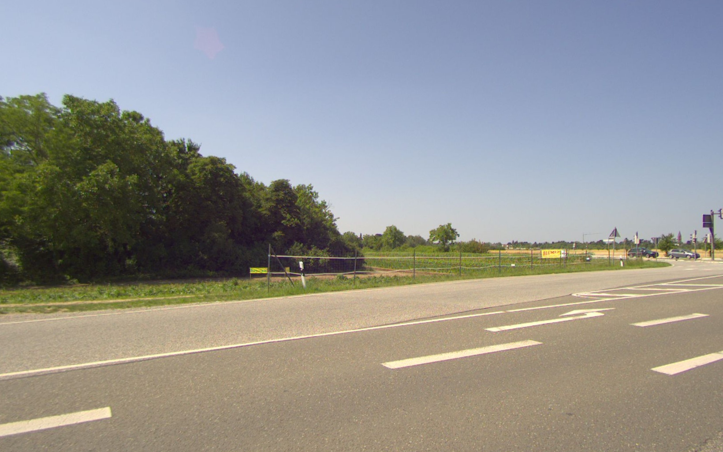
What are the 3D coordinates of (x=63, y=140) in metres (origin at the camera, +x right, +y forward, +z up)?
(-22.35, 31.89, 6.14)

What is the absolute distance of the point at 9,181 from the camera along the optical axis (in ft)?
101

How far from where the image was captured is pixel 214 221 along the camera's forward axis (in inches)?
1637

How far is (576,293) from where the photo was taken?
494 inches

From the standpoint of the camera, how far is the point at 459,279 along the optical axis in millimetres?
19022

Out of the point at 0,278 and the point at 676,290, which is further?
the point at 0,278

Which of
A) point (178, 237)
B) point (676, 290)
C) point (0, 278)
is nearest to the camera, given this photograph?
point (676, 290)

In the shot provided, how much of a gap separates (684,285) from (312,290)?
42.5 feet

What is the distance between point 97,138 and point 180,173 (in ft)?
34.8

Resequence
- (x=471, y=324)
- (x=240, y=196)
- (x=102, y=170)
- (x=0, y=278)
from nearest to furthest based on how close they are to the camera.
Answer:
(x=471, y=324) < (x=102, y=170) < (x=0, y=278) < (x=240, y=196)

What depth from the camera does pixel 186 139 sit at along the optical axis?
5497 centimetres

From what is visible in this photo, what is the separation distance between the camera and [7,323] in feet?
25.1

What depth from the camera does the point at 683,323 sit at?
27.1 ft

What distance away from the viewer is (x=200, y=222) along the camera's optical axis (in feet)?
149

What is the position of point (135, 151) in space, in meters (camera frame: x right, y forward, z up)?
(-19.14, 36.19, 6.10)

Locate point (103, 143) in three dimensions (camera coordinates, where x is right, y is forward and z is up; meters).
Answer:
(-20.39, 33.75, 6.22)

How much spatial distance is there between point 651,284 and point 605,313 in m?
8.00

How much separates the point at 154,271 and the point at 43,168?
12.7 m

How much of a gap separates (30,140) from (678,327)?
4462 cm

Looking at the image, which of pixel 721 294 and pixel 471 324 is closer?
pixel 471 324

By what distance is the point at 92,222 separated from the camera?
37706 millimetres

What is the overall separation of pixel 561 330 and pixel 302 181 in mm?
52274

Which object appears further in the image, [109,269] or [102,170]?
[109,269]
